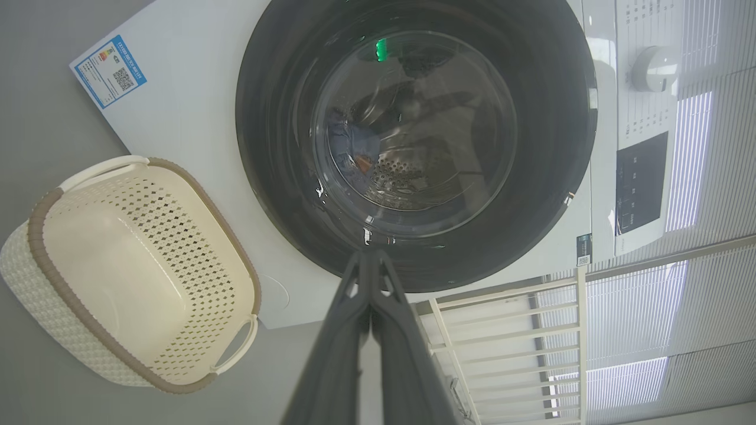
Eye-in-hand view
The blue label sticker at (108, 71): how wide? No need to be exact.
around 6 centimetres
